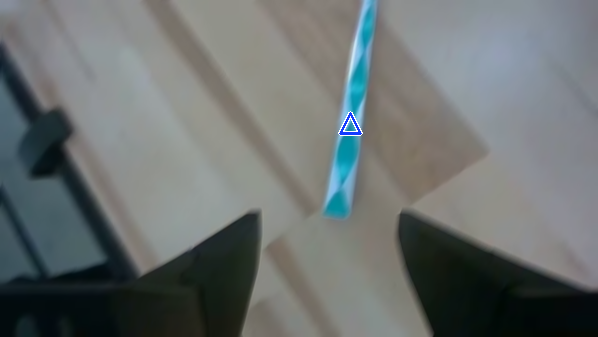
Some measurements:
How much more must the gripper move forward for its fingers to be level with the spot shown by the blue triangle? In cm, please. Along the gripper's pointing direction, the spot shown by the blue triangle lies ahead of the fingertips by 6.1 cm.
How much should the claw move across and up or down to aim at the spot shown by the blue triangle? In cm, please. Along its own axes, the gripper should go toward the spot shown by the blue triangle by 1.5 cm right and 2.4 cm up.
